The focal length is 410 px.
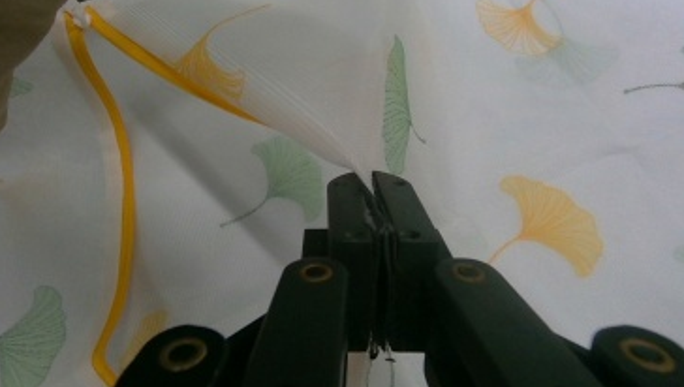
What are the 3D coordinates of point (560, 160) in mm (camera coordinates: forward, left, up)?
(208, -111, 17)

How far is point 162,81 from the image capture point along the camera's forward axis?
0.248 meters

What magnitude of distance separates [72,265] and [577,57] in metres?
0.299

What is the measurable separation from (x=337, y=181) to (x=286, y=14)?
167 millimetres

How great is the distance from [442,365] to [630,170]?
0.612 feet

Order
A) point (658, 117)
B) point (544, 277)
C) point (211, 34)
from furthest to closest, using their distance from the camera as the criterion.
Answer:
1. point (211, 34)
2. point (658, 117)
3. point (544, 277)

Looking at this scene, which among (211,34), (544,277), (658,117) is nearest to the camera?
(544,277)

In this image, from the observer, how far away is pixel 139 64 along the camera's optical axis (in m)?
0.251

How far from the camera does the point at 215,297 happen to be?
199 mm

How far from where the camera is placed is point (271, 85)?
0.234 m

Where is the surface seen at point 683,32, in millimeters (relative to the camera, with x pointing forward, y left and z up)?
(231, -191, 90)

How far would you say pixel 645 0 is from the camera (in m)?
0.241

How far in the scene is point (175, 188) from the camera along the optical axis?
22.3 cm

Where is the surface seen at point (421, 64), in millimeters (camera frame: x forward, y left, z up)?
(236, -46, 75)

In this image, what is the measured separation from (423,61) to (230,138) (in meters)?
0.120

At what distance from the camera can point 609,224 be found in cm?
19.5

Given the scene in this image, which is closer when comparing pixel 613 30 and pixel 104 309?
pixel 104 309

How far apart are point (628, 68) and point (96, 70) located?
1.029 ft

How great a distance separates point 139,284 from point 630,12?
1.028 ft

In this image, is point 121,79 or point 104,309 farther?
point 121,79

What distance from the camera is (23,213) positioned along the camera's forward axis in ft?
0.746

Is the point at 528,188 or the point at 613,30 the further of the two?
the point at 613,30

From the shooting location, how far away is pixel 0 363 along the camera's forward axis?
0.197 metres
